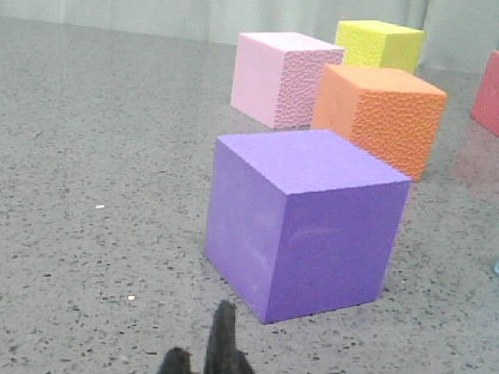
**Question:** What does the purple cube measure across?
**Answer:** 8.3 cm

